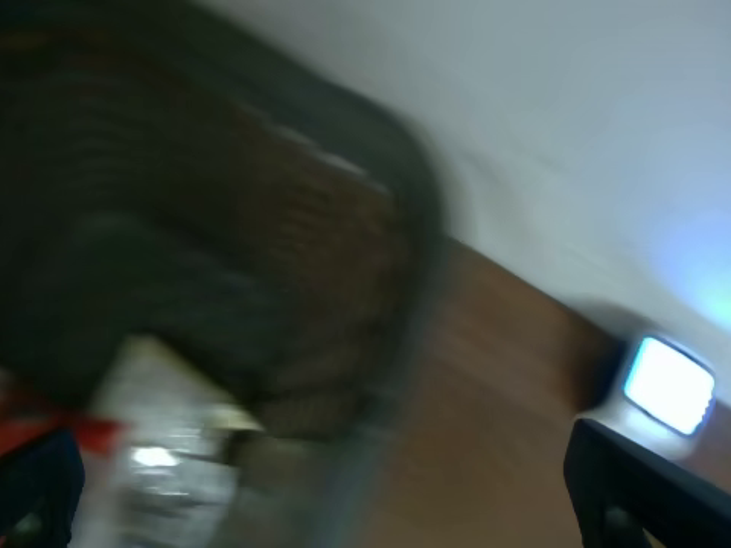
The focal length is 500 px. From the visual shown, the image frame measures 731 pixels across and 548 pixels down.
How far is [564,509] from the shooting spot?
1.852 ft

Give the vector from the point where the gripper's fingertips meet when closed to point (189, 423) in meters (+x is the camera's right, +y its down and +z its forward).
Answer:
(-0.140, 0.092, 0.310)

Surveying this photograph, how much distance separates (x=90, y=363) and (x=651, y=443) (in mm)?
592

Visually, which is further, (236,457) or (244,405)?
(244,405)

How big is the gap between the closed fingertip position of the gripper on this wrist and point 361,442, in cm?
17.4

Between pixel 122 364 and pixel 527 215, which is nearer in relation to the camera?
pixel 122 364

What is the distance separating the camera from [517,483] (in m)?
0.555

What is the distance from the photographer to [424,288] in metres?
0.288

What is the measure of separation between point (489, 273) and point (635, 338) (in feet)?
0.693

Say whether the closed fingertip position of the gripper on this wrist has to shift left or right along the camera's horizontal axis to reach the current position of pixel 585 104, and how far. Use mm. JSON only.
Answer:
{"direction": "right", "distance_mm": 195}

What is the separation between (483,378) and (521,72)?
0.330m

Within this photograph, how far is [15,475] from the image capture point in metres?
0.071

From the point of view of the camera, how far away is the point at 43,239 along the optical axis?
0.406 meters

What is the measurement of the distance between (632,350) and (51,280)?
2.137 feet

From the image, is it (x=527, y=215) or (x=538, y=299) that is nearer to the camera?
(x=527, y=215)

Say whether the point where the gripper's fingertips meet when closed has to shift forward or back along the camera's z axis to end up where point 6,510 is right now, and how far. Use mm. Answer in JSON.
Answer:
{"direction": "back", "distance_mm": 26}

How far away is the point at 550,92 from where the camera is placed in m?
0.439

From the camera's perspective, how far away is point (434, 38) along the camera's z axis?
1.452 feet

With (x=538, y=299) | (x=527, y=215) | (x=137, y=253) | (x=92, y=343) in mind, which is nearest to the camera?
(x=92, y=343)

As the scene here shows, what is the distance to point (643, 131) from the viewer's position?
434mm

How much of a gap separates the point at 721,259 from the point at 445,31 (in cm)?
34.9

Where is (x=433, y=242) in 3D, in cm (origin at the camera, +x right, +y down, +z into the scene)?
(4.0, -1.9, 30.1)

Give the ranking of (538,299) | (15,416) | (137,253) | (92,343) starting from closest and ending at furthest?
(15,416)
(92,343)
(137,253)
(538,299)

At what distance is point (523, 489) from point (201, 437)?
359mm

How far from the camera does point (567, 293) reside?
654 millimetres

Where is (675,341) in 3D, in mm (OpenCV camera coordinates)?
(384, 84, 641)

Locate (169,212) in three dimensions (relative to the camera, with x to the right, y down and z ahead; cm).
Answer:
(-19.5, -6.1, 47.7)
